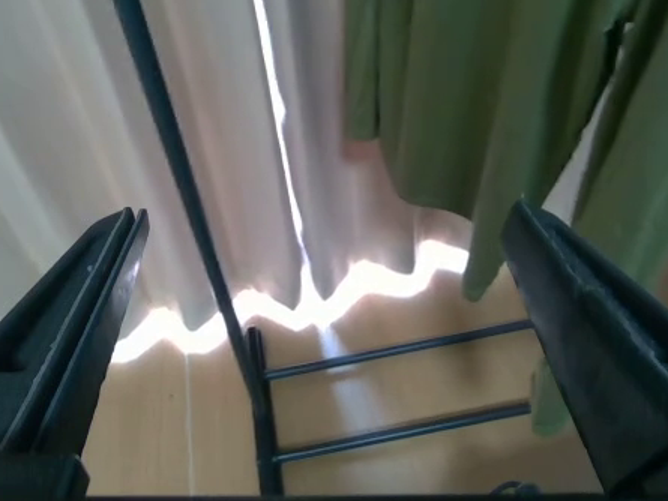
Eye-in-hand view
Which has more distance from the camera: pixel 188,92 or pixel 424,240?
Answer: pixel 424,240
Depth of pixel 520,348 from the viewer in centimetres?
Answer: 91.3
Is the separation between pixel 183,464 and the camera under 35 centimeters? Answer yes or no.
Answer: No
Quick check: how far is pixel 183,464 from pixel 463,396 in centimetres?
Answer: 48.7
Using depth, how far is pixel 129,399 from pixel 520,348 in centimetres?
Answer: 72.4
